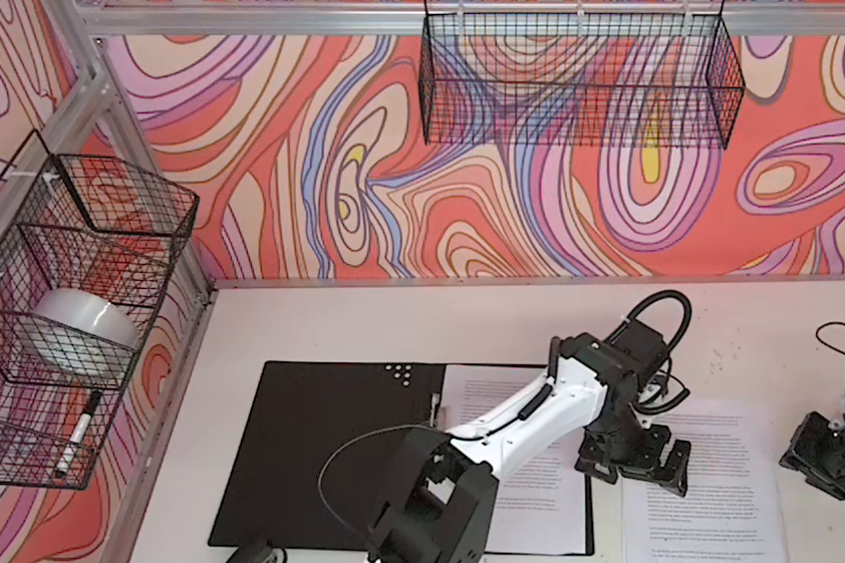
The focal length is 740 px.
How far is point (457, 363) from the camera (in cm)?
112.9
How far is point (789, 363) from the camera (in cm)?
113.0
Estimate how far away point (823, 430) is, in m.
0.90
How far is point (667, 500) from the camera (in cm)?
98.0
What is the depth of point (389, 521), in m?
0.65
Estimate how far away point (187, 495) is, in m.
0.98
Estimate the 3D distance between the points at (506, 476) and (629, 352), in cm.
26.8
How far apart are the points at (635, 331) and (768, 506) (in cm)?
33.0
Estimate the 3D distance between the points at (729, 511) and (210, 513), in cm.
67.8
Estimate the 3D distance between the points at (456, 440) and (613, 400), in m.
0.20
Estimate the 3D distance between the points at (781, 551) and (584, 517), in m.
0.25
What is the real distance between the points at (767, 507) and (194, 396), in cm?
83.3
